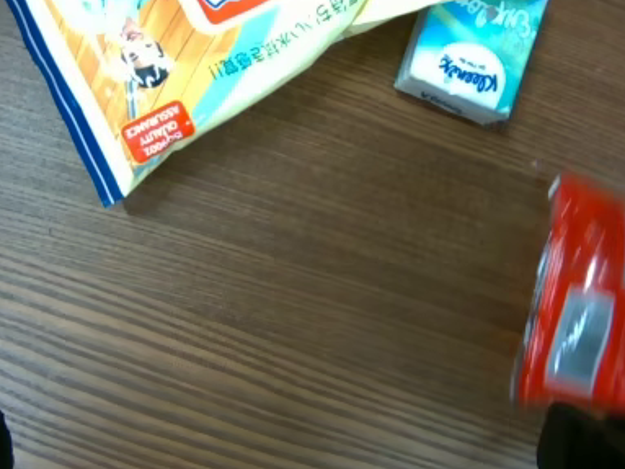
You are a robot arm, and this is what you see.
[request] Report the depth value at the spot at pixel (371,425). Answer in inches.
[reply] 10.6 in, roughly.
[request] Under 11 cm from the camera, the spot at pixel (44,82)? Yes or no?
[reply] no
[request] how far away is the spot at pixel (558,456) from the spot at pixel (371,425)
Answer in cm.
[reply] Somewhere around 18.8 cm.
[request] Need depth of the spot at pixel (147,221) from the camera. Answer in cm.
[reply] 25.0 cm or so.
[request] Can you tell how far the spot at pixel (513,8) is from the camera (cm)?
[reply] 25.0 cm from the camera.
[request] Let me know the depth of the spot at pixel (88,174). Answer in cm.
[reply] Its depth is about 22.4 cm.
